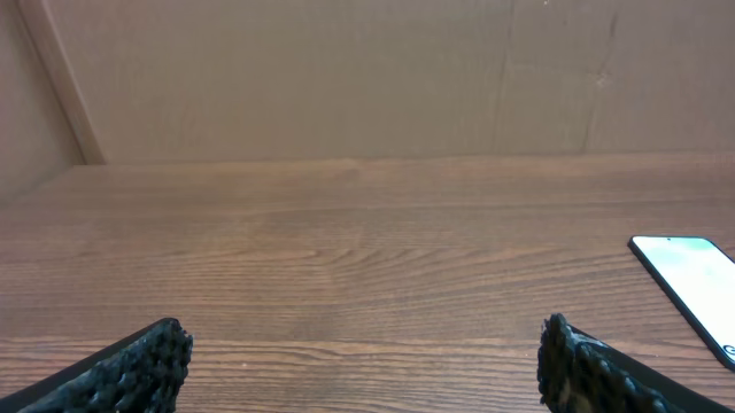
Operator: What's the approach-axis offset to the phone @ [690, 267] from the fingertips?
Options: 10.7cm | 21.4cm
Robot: 21.4cm
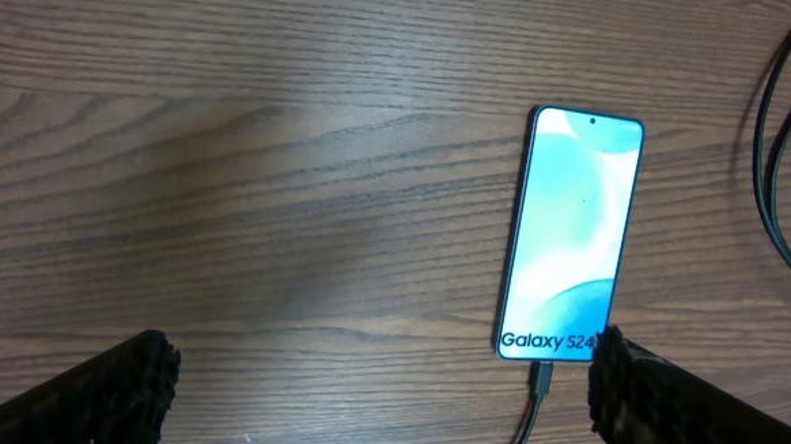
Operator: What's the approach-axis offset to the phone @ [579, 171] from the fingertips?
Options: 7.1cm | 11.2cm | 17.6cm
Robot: 17.6cm
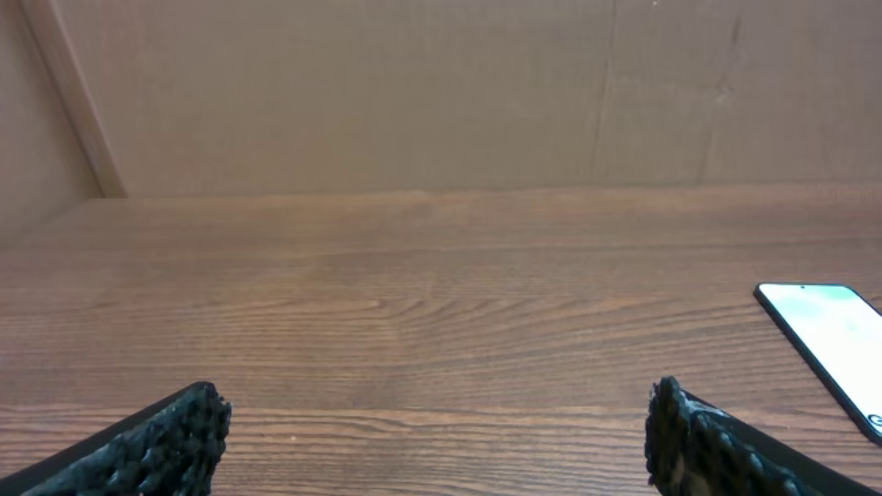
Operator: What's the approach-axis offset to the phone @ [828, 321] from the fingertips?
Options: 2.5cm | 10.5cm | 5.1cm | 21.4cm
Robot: 21.4cm
